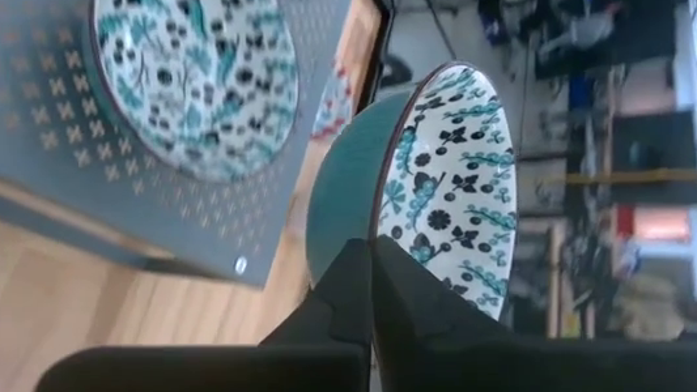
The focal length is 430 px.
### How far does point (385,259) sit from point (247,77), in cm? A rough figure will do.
18 centimeters.

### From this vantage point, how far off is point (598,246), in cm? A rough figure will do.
289 centimeters.

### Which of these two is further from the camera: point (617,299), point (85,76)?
Point (617,299).

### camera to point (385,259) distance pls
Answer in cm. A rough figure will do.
9 centimeters.

